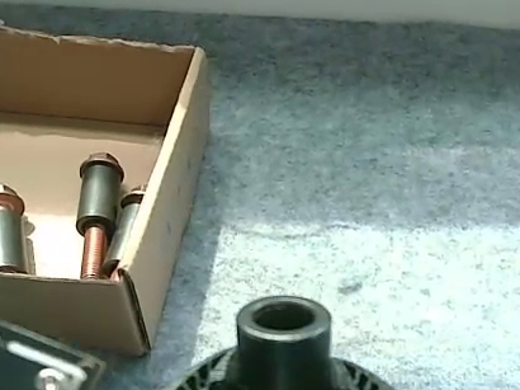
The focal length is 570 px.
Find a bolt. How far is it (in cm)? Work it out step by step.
Position in the image: (102, 170)
Endpoints: (78, 214), (116, 216)
Size in the image = √((116 − 78)² + (216 − 214)²) = 38 px
Real size ≈ 1.7 cm
Depth = focal length × real size ÷ size in the image = 570 × 1.7 ÷ 38 = 25.5 cm
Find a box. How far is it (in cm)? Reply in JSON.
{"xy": [8, 106], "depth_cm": 32.2}
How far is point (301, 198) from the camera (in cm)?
30.3
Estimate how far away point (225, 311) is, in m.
0.252
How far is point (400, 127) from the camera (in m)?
0.351
